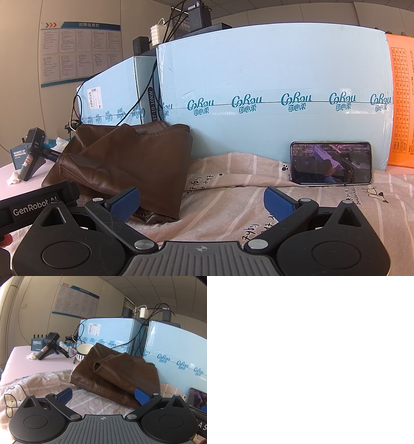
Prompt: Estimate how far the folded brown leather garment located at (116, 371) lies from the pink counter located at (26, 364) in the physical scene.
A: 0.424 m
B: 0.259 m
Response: A

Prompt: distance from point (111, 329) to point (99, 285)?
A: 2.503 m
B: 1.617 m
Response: A

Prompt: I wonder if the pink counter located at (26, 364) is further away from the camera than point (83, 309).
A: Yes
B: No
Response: B

